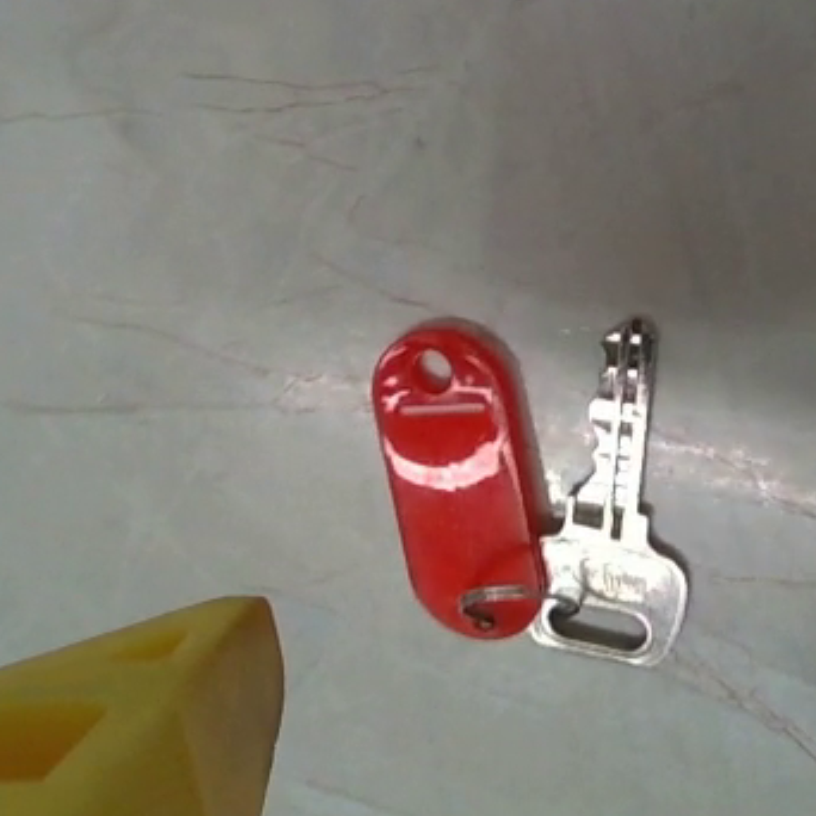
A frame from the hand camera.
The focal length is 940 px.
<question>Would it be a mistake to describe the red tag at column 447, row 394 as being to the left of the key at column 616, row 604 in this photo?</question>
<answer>no</answer>
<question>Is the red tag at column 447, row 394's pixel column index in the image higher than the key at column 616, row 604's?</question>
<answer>no</answer>
